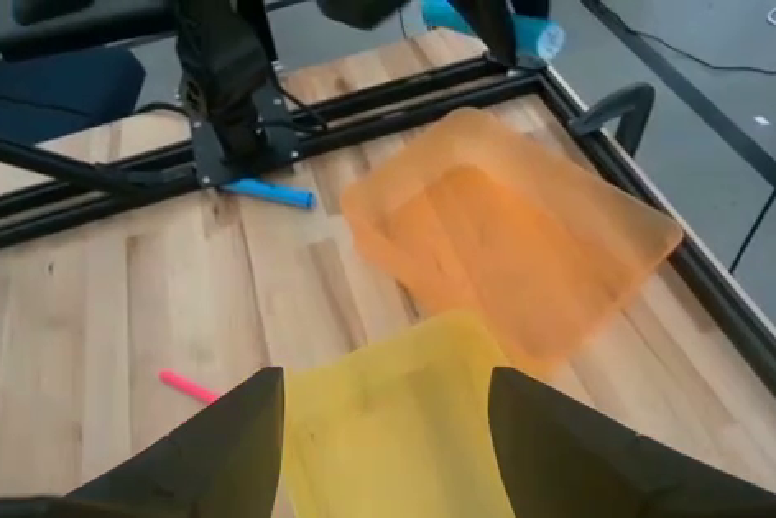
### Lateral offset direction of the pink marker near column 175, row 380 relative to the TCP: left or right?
Left.

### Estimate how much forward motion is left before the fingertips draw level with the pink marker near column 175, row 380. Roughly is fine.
0.35 meters.

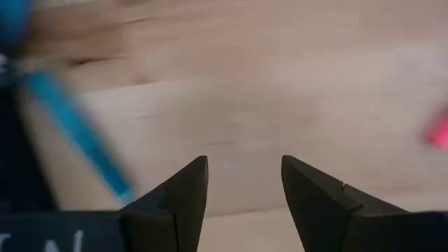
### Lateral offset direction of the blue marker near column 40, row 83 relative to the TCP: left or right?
Left.

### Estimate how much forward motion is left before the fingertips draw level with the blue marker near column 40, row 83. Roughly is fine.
0.03 meters.

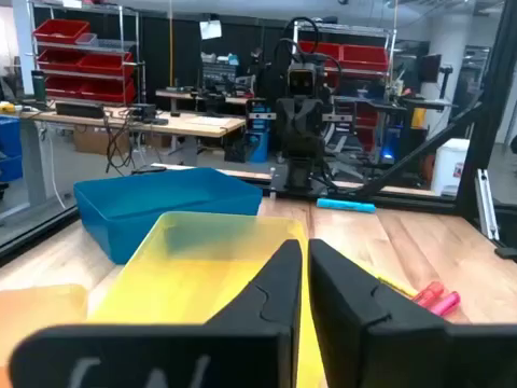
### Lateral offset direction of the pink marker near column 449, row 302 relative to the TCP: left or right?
Right.

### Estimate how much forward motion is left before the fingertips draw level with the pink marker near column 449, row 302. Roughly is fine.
0.26 meters.

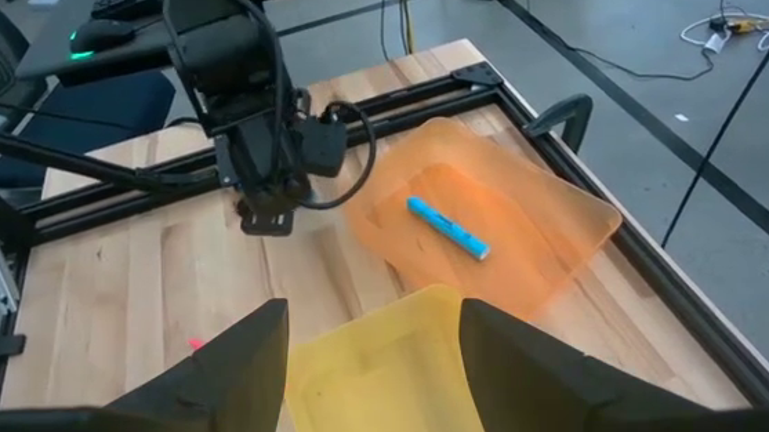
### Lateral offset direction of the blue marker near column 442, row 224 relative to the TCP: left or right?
Right.

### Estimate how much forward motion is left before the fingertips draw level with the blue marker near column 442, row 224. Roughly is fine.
0.41 meters.

